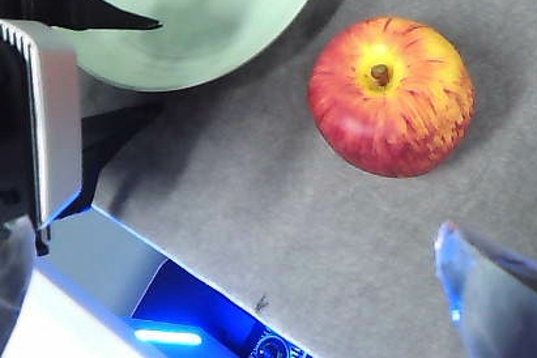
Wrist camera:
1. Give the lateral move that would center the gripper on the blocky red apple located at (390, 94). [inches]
Roughly 2.5 in to the right.
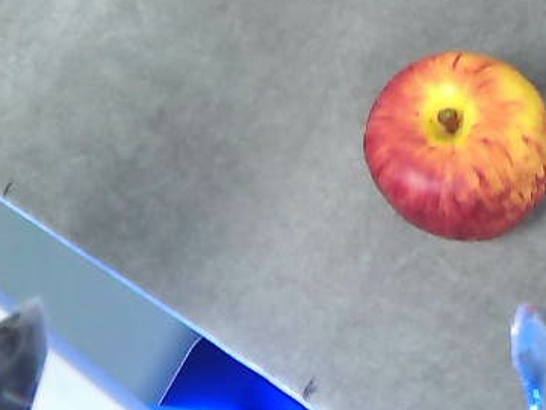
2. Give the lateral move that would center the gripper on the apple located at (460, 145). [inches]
Roughly 2.5 in to the right.
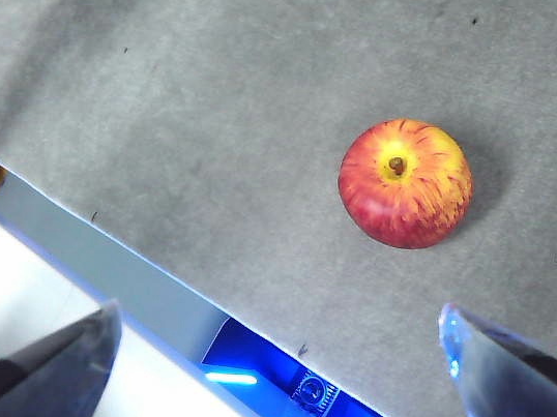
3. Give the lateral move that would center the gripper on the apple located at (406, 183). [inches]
Roughly 2.5 in to the right.
